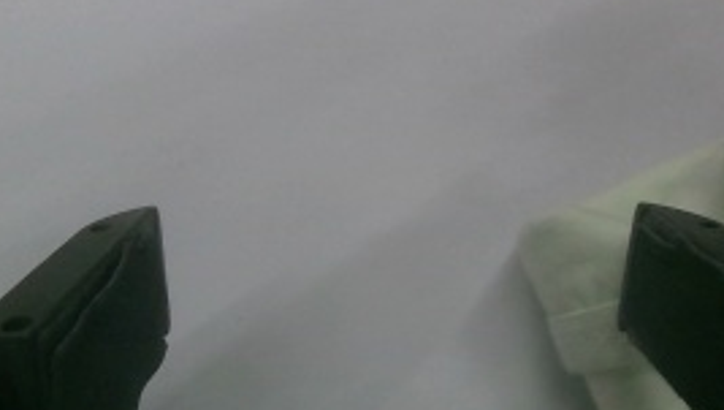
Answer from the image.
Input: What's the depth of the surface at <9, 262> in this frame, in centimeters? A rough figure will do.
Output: 13 centimeters
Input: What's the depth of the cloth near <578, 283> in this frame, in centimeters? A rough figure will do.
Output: 12 centimeters
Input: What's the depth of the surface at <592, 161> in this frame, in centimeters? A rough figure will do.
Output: 17 centimeters
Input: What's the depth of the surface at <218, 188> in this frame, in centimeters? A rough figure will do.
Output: 14 centimeters
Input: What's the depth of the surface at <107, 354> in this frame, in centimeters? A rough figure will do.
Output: 7 centimeters
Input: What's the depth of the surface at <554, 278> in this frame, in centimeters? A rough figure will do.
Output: 12 centimeters
